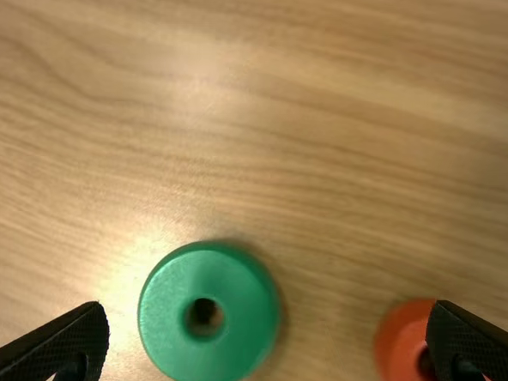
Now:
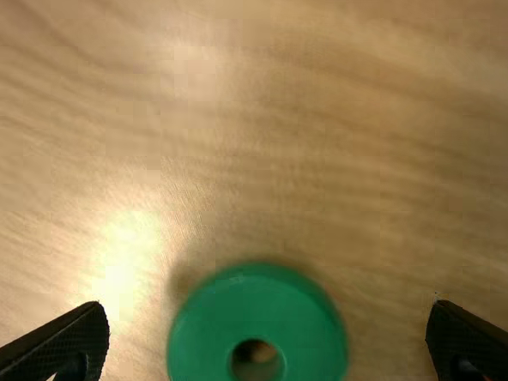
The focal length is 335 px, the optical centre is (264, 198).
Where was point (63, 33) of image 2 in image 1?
[67, 76]
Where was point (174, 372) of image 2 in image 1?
[144, 326]
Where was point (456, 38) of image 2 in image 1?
[361, 67]
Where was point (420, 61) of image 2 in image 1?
[334, 85]
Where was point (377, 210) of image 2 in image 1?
[305, 201]
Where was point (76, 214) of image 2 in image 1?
[75, 212]
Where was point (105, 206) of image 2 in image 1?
[96, 205]
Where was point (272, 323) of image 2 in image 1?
[217, 284]
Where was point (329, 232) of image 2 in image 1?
[268, 219]
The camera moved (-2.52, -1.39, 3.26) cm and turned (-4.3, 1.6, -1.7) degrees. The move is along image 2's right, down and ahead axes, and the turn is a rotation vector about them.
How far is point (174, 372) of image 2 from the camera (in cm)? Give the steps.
In image 1: (144, 326)
Lens distortion: small
Corrected for the turn = (144, 326) rotated by (4.3, -1.6, 1.7) degrees = (133, 295)
Shift in y = 295 - 372 = -77 px
Pixels from centre = 295 - 198 = 97 px
Depth = (focal length * move down - pixels from centre * move ahead) / shift = (335 * (-1.39) - 97 * 3.26) / (-77) = (-465.65 - 316.22) / (-77) = -781.87 / (-77) = 10.2 cm
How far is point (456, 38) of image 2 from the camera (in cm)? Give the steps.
In image 1: (361, 67)
Lens distortion: small
Corrected for the turn = (361, 67) rotated by (4.3, -1.6, 1.7) degrees = (358, 41)
Shift in x = 358 - 456 = -98 px
Pixels from centre = 358 - 264 = 94 px
Depth = (focal length * move right - pixels from centre * move ahead) / shift = (335 * (-2.52) - 94 * 3.26) / (-98) = (-844.2 - 306.44) / (-98) = -1150.64 / (-98) = 11.7 cm
